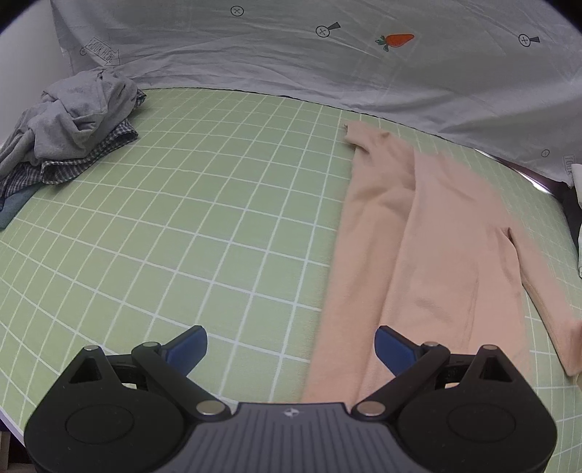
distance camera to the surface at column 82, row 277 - 220mm
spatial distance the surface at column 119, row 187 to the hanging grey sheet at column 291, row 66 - 411mm
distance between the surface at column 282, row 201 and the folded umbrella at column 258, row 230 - folded umbrella not found
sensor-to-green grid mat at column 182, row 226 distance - 266mm
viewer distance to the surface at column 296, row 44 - 408mm
